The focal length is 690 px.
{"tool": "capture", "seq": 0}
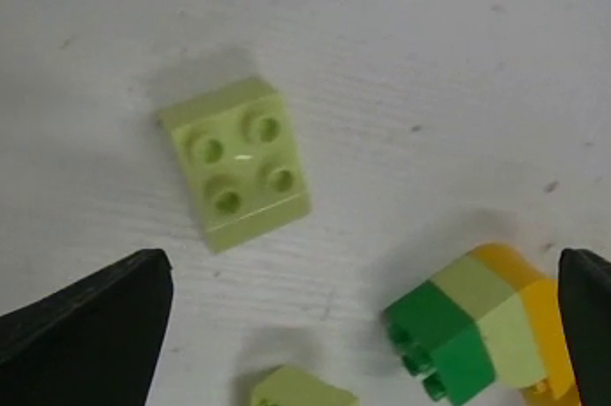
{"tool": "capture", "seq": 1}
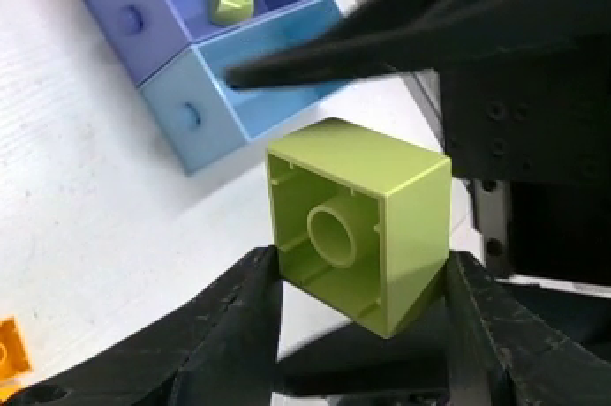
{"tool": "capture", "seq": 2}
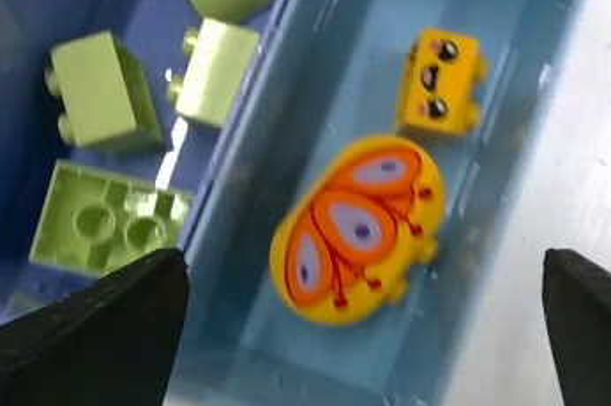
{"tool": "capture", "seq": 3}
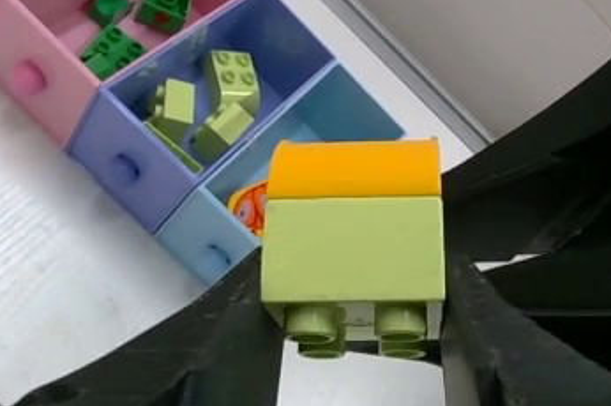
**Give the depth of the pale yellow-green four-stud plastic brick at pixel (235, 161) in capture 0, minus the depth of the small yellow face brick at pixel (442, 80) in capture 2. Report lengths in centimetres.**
-3.1 centimeters.

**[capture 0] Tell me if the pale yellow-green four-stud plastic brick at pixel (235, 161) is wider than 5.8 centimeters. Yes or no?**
No.

